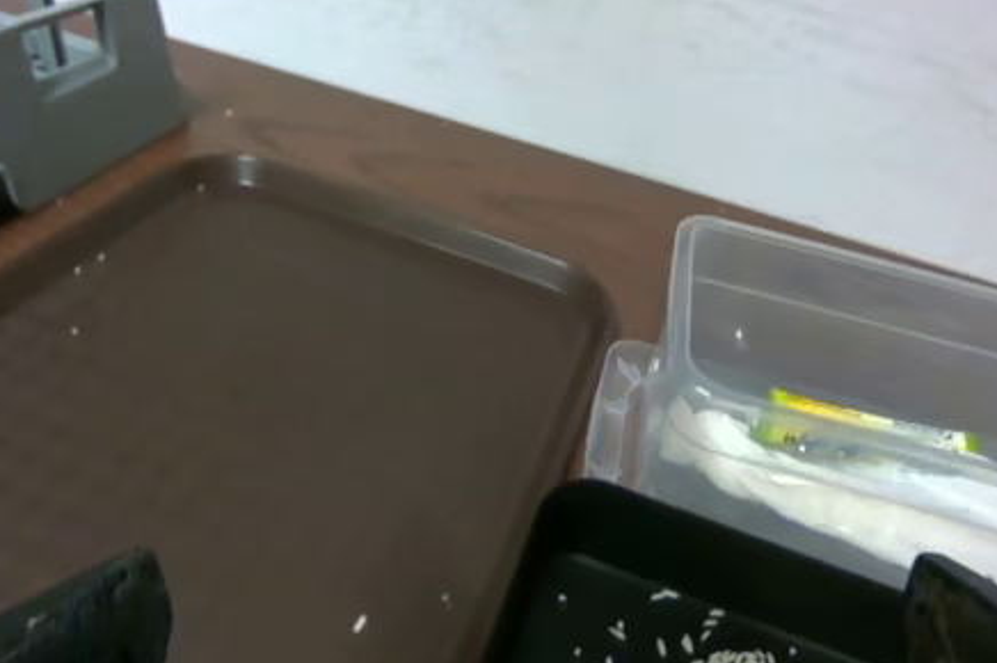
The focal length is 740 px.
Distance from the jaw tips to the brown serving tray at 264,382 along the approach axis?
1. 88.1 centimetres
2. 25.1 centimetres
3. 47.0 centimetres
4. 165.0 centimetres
2. 25.1 centimetres
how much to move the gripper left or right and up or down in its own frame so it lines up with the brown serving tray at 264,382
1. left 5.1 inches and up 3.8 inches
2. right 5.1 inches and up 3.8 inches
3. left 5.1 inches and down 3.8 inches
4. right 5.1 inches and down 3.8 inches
3. left 5.1 inches and down 3.8 inches
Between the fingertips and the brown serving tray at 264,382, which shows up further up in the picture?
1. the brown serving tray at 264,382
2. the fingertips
1. the brown serving tray at 264,382
